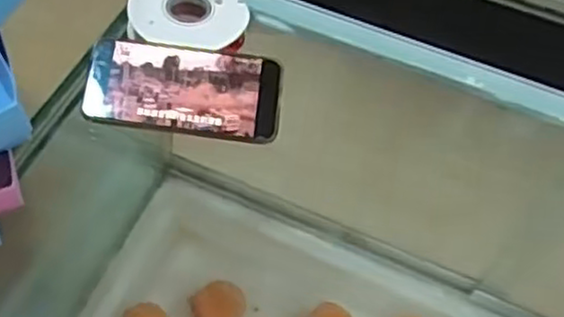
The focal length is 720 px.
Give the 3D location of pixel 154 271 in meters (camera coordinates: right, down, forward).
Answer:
(-0.154, 0.137, 0.855)

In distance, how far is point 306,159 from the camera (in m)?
1.800

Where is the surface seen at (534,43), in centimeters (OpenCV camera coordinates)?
(62.1, -28.6, 188.2)

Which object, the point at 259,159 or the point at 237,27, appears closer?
the point at 237,27

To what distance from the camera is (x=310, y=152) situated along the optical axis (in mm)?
1798

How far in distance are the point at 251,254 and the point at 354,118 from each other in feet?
3.103

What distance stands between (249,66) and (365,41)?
0.138 metres

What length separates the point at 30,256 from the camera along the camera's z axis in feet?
2.471

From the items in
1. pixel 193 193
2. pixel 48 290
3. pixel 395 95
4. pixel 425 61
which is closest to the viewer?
pixel 425 61

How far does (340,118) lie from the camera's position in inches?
70.20

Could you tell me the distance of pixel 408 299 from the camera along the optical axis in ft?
2.832

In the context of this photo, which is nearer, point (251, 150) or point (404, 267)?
point (404, 267)

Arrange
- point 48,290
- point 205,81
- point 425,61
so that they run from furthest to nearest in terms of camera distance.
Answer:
point 48,290 → point 425,61 → point 205,81

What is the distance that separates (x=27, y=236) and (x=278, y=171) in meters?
1.092

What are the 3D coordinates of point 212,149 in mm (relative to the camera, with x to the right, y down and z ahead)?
(-175, -22, 1787)

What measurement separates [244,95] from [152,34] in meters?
0.101

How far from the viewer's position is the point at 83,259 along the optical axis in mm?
815

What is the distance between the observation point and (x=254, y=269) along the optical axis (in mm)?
877

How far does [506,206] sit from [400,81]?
1.214 ft

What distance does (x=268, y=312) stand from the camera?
0.873 meters

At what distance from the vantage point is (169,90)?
58.7 cm

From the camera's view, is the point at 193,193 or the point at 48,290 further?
the point at 193,193

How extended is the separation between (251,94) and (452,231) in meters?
1.150
